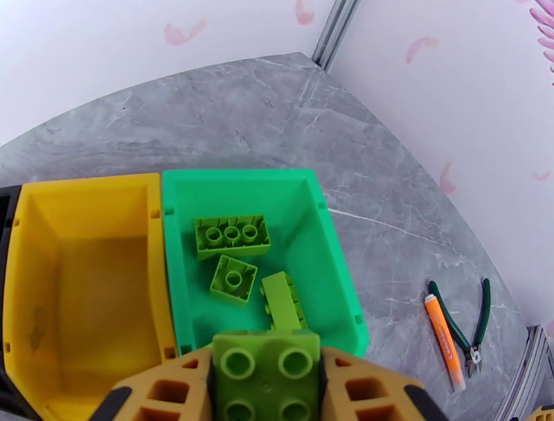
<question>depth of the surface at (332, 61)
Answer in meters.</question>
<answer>0.519 meters.</answer>
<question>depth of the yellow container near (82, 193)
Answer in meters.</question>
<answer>0.179 meters.</answer>
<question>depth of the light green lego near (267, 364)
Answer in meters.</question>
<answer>0.077 meters.</answer>
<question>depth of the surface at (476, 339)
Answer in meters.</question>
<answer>0.275 meters.</answer>
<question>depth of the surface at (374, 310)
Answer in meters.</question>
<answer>0.272 meters.</answer>
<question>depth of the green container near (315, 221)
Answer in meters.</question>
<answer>0.218 meters.</answer>
